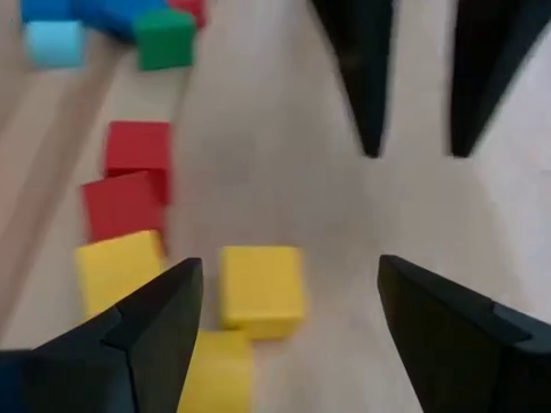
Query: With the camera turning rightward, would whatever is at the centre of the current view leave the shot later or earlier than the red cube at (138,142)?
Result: later
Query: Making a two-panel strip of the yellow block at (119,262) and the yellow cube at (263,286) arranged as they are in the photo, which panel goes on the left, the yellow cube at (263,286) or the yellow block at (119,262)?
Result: the yellow block
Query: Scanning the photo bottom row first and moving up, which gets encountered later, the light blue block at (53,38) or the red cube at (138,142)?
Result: the light blue block
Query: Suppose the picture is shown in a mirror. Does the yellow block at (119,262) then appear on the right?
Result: yes
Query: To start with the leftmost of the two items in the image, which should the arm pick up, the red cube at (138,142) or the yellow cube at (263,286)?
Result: the red cube
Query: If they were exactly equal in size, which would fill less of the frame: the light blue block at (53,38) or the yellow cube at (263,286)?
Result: the light blue block
